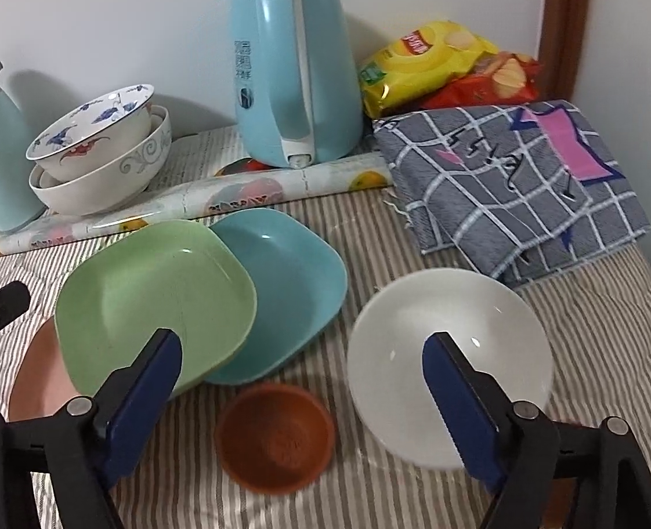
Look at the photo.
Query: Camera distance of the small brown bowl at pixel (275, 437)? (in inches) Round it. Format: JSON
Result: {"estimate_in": 8}
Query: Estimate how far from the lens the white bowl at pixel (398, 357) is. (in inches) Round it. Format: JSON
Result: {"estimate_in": 9}
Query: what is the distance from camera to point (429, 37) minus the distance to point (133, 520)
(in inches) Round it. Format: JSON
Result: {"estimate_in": 7}
